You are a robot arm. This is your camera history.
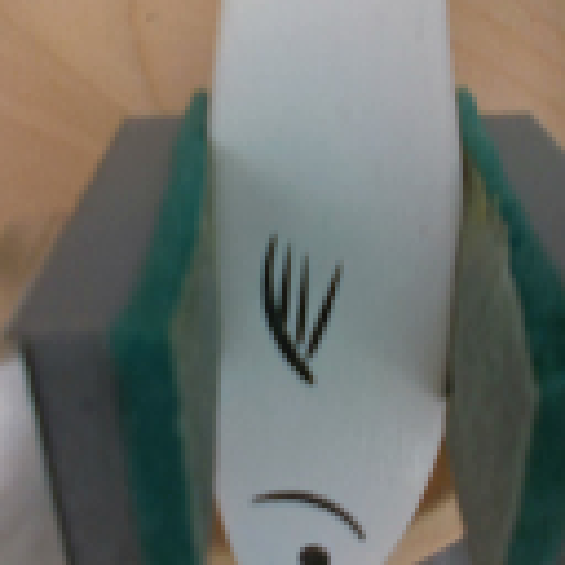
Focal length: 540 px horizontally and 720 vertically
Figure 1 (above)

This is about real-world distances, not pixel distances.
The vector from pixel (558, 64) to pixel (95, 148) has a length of 3.9 inches.
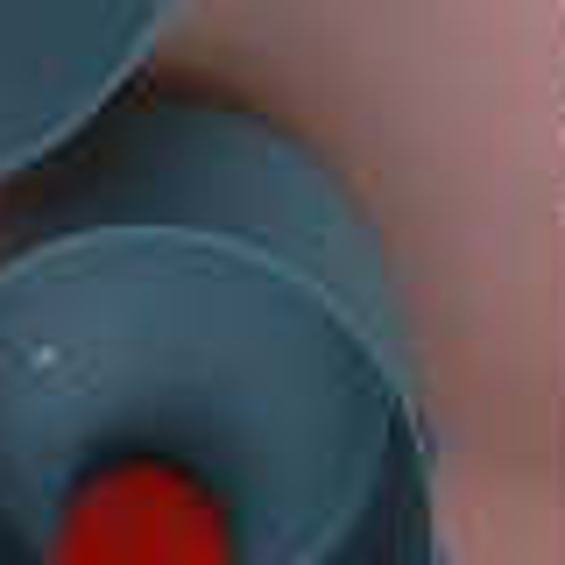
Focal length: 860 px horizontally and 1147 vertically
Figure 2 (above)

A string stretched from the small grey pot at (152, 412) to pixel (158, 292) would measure 1.1 inches.
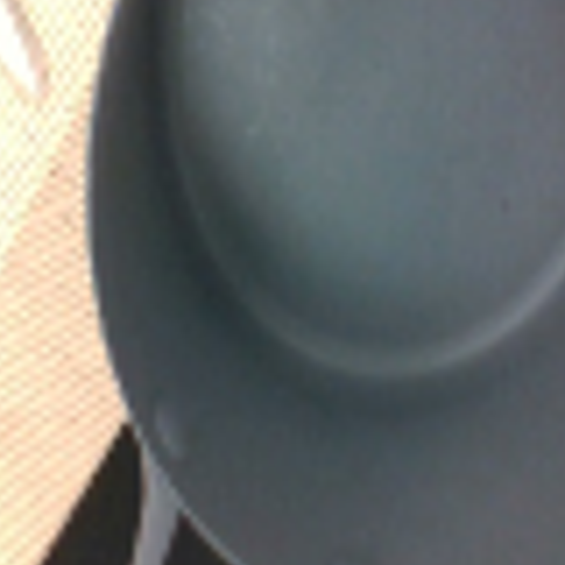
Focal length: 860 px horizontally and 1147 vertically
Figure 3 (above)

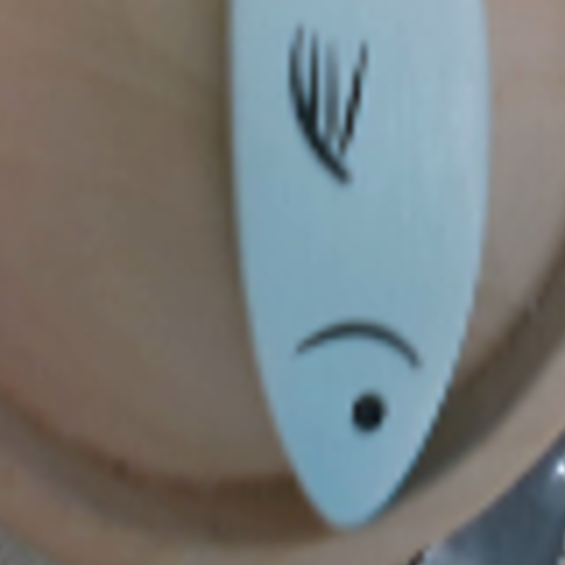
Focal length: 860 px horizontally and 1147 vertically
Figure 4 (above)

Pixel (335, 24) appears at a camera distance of 3.4 inches.
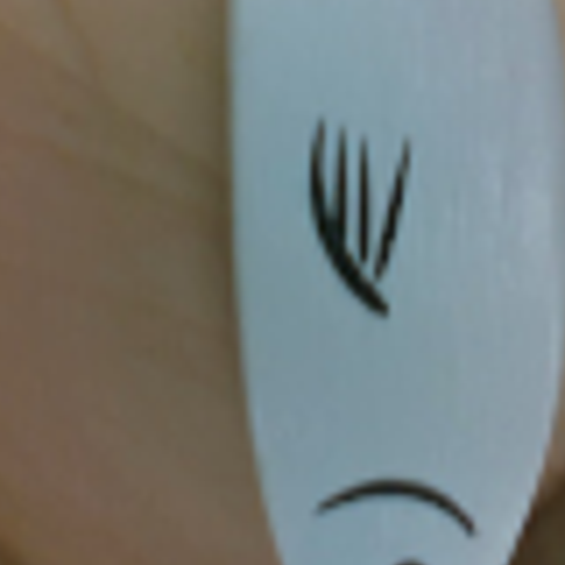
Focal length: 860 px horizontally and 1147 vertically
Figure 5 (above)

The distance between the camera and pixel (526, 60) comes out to 2.6 inches.
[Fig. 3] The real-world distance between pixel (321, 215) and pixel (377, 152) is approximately 0.7 inches.
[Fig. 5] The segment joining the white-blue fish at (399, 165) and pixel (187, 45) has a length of 0.9 inches.
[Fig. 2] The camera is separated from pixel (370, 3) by 7.3 inches.
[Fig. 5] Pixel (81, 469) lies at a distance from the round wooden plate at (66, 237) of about 0.8 inches.
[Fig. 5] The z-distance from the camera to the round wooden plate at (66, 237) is 3.3 inches.
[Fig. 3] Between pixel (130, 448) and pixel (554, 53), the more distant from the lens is pixel (130, 448).
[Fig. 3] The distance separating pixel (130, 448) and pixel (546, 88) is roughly 4.7 inches.
